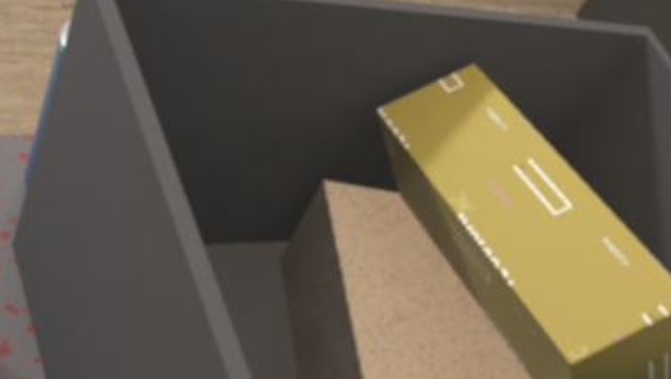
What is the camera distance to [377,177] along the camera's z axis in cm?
73.9

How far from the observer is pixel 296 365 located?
2.247 ft

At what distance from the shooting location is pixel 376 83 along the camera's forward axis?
0.659m

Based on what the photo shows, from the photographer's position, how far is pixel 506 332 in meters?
0.589

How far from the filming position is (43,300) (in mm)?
610

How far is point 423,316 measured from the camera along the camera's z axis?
25.21 inches

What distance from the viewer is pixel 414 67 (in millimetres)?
660

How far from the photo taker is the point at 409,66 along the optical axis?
0.657 meters

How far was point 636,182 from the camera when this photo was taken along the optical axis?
0.727m
